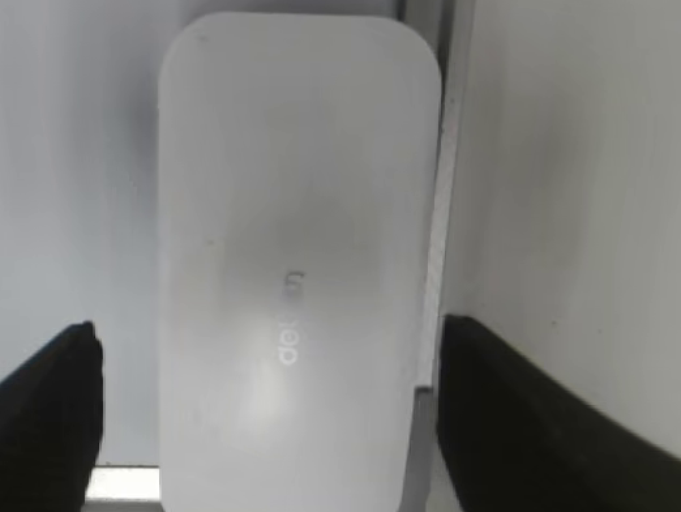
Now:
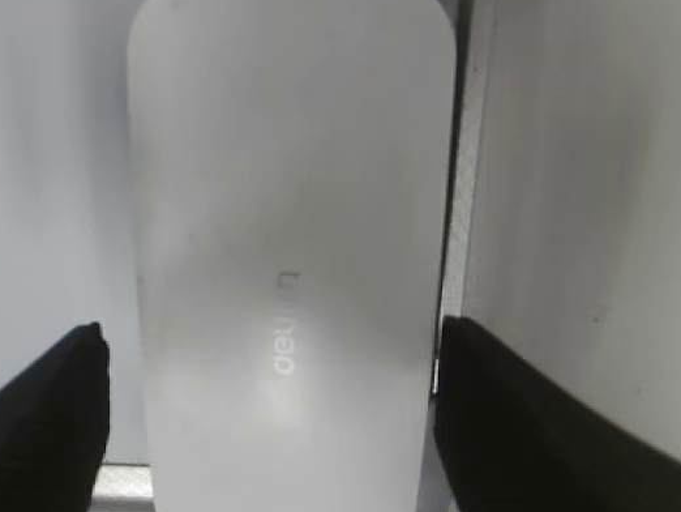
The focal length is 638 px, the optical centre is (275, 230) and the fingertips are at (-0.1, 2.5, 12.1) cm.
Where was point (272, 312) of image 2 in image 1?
[277, 309]
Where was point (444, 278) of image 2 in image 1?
[425, 283]
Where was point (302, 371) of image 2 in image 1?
[302, 364]
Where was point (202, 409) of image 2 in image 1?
[211, 403]
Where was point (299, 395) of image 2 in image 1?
[298, 387]
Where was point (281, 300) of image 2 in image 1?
[287, 297]
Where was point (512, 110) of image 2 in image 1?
[482, 135]
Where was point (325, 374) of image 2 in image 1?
[324, 365]
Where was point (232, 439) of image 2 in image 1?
[238, 432]
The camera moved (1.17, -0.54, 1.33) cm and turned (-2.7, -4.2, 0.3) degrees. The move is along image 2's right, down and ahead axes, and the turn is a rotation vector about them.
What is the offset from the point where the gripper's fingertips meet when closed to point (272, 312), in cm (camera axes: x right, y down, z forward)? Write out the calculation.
In image 1: (277, 309)
Lens distortion: small
With the camera's turn undone = (277, 309) rotated by (2.7, 4.2, -0.3) degrees = (324, 279)
Disparity in x = 324 - 272 = 52 px
Pixels from centre = 324 - 275 = 49 px
Depth = (focal length * move right - pixels from centre * move ahead) / disparity = (638 * 1.17 - 49 * 1.33) / 52 = (746.46 - 65.17) / 52 = 681.29 / 52 = 13.1 cm
Right of the camera = (x - centre x) * depth / focal length = (272 - 275) * 13.1 / 638 = -0.1 cm
Down from the camera = (y - centre y) * depth / focal length = (312 - 230) * 13.1 / 638 = 1.7 cm
Offset = (right, down, depth) - fingertips = (-0.1, 1.7, 13.1) - (-0.1, 2.5, 12.1) = (0.0, -0.8, 1.0) cm
Would the fingertips close on that exact spot? maybe
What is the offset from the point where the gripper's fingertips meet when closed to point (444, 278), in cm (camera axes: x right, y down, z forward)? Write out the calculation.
In image 1: (425, 283)
Lens distortion: small
With the camera's turn undone = (425, 283) rotated by (2.7, 4.2, -0.3) degrees = (475, 253)
Disparity in x = 475 - 444 = 31 px
Pixels from centre = 475 - 275 = 200 px
Depth = (focal length * move right - pixels from centre * move ahead) / disparity = (638 * 1.17 - 200 * 1.33) / 31 = (746.46 - 266) / 31 = 480.46 / 31 = 15.5 cm
Right of the camera = (x - centre x) * depth / focal length = (444 - 275) * 15.5 / 638 = 4.1 cm
Down from the camera = (y - centre y) * depth / focal length = (278 - 230) * 15.5 / 638 = 1.2 cm
Offset = (right, down, depth) - fingertips = (4.1, 1.2, 15.5) - (-0.1, 2.5, 12.1) = (4.2, -1.3, 3.4) cm
Would the fingertips close on that exact spot? no
